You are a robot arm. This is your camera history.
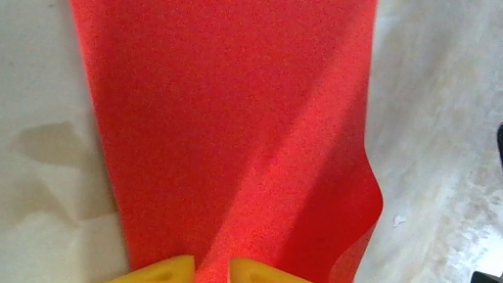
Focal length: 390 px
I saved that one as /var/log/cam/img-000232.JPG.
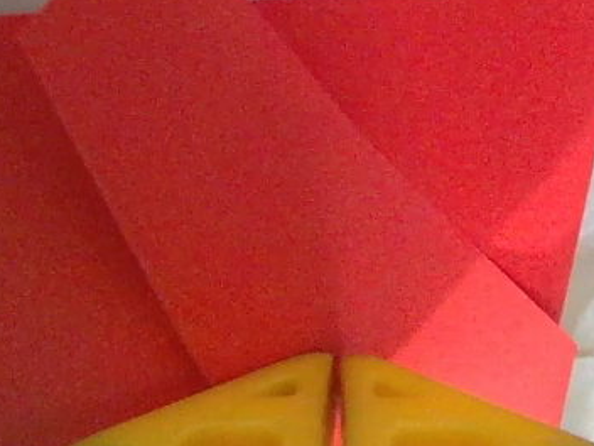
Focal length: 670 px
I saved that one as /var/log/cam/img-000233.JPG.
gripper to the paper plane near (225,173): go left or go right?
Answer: left
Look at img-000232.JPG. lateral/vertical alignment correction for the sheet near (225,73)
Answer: right 0.3 cm, up 4.7 cm
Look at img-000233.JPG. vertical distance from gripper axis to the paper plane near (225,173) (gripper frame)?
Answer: up 3.7 cm
